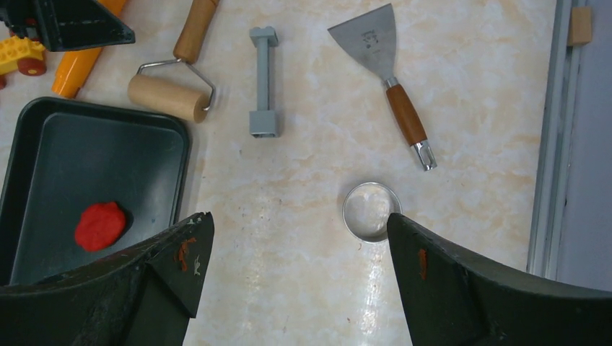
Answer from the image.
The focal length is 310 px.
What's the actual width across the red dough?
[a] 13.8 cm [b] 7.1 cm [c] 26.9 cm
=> b
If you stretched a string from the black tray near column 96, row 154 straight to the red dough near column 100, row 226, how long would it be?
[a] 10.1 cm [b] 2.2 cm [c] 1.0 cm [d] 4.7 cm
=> a
